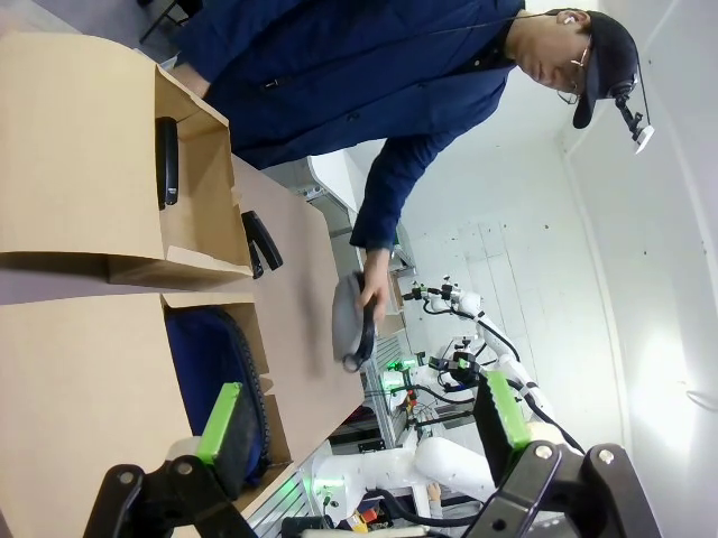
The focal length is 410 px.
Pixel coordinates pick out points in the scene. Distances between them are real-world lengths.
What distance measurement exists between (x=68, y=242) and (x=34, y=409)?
130 millimetres

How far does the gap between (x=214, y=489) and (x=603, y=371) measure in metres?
3.86

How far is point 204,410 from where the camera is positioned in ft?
1.44

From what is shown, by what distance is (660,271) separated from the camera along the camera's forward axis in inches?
92.40

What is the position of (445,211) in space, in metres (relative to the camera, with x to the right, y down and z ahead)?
(0.827, -0.605, 3.772)

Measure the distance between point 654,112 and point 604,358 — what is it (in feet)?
7.05

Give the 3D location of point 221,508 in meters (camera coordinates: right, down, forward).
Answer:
(-0.032, 0.054, 0.080)

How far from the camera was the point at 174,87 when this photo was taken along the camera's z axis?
436 mm

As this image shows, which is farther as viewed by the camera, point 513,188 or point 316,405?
point 513,188

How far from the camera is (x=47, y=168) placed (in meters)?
0.25

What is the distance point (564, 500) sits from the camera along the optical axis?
9.2 centimetres

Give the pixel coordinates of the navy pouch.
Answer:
(208, 354)

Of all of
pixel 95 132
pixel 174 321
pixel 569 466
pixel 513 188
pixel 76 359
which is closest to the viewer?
pixel 569 466

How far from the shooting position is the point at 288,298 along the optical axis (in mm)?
839

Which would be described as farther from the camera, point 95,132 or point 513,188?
point 513,188

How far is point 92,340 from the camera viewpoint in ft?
0.86

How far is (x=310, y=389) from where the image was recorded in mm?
819

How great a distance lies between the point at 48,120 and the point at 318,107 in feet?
1.69
